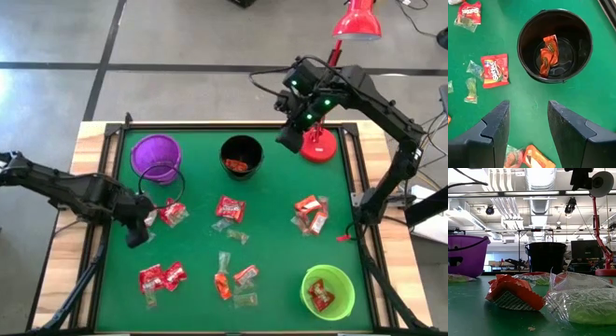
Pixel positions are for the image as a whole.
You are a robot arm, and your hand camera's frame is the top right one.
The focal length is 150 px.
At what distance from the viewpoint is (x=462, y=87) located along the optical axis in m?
0.450

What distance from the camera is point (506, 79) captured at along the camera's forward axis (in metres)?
0.421

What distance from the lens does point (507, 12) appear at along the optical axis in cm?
44.7

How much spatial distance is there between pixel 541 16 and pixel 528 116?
0.825 ft

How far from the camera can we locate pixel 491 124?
0.068 m

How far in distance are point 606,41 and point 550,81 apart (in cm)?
20.6

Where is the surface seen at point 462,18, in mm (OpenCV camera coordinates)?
(-220, -206, 459)

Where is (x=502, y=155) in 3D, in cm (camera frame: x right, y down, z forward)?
(-1.6, 3.7, 7.8)

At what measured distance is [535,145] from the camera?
40.9cm

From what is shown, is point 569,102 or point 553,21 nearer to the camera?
point 553,21

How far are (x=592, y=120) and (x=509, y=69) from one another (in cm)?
25.6

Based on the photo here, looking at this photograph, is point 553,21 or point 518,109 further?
point 518,109

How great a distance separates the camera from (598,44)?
405mm

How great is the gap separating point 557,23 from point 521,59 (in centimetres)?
12.2

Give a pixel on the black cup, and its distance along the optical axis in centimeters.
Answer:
[578,46], 37.9 centimeters

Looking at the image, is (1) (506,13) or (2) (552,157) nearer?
(2) (552,157)

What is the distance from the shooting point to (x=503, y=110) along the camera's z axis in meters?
0.086

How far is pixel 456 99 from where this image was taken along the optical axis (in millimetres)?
451
